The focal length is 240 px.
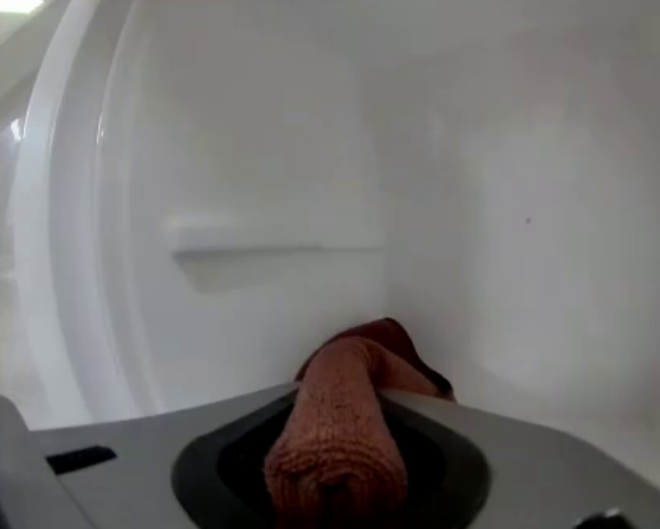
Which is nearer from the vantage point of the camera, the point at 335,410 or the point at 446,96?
the point at 335,410

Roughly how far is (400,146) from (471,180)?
0.174ft

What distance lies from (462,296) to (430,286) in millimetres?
22

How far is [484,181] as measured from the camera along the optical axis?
0.12 meters

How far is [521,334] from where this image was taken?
0.391 feet

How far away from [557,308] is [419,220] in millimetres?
102

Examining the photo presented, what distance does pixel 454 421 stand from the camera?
61mm

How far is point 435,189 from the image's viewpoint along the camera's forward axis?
0.471 ft

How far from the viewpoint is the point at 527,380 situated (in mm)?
116

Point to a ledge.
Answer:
[272,242]

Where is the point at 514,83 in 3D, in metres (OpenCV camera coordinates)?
(0.114, -0.112, 0.103)

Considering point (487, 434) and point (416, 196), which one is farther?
point (416, 196)

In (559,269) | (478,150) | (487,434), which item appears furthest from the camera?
(478,150)

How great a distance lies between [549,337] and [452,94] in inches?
6.48

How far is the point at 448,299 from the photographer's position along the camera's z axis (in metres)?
0.15

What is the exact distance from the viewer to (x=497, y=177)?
4.75 inches

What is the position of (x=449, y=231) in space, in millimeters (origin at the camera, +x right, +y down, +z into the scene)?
(76, -21, 142)

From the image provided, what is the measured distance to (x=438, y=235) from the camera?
0.15m

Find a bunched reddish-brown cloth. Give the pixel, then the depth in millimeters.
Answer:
(332, 455), 48 millimeters
